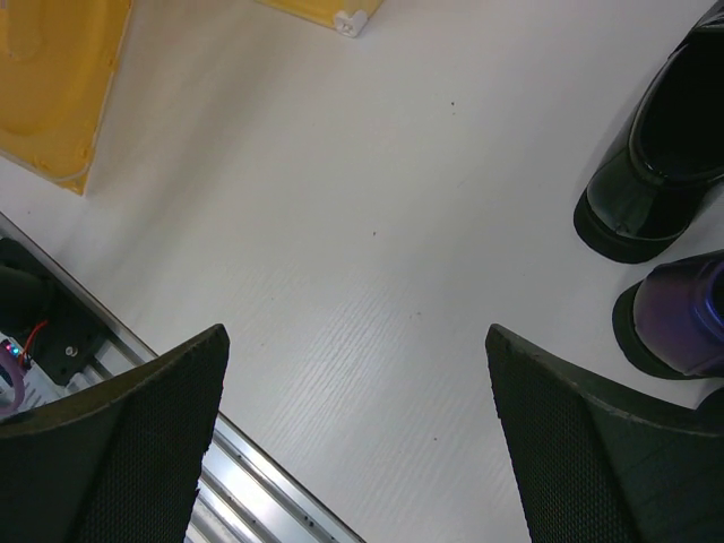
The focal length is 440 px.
hand lateral shift for the dark purple shoe at pixel (670, 316)	right 182 mm
lateral correction for the glossy black shoe at pixel (660, 174)	right 178 mm
the glossy black shoe at pixel (660, 174) forward distance from tips along the gripper's axis	127 mm
gripper approach offset of the dark purple shoe at pixel (670, 316)	63 mm
